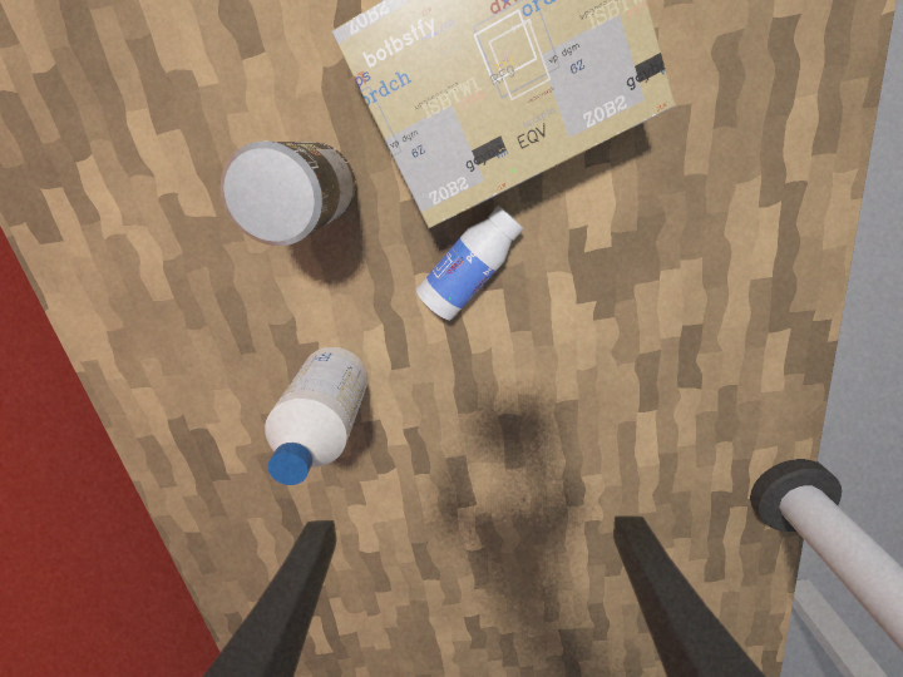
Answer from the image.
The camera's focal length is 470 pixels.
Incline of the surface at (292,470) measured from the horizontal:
0°
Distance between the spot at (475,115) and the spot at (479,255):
0.109 m
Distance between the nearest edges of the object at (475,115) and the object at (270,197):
0.044 m
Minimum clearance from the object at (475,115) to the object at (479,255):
0.014 m
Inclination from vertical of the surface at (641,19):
90°
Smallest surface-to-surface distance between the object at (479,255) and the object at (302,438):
0.101 m
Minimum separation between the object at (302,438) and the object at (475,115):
0.161 m
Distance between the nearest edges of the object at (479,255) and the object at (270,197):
0.091 m
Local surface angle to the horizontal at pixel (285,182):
0°
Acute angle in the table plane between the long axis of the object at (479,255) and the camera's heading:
40°
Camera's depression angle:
68°
